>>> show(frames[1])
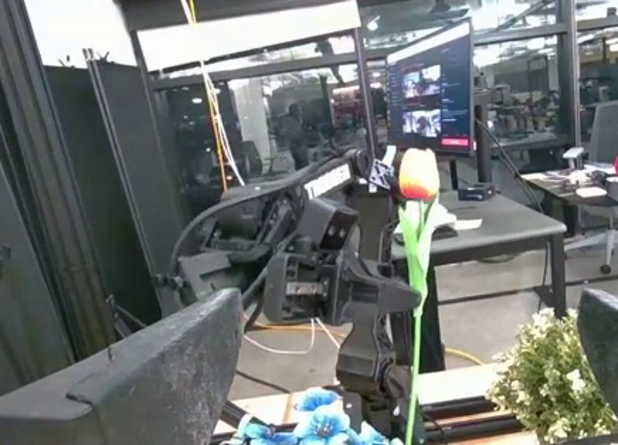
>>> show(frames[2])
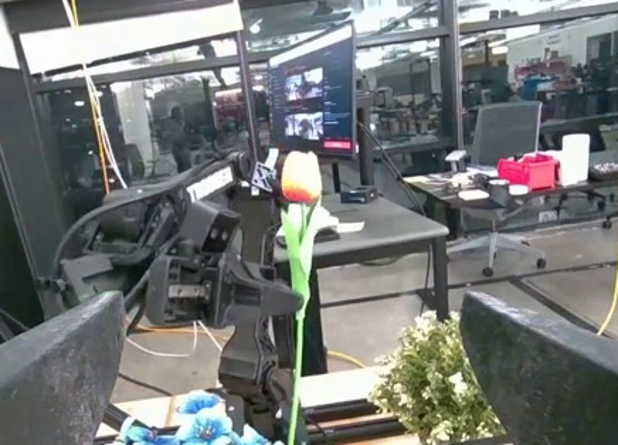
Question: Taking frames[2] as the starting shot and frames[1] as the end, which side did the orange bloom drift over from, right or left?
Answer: left

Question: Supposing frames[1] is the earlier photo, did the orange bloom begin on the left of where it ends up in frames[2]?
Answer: no

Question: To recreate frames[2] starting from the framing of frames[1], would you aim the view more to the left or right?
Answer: right

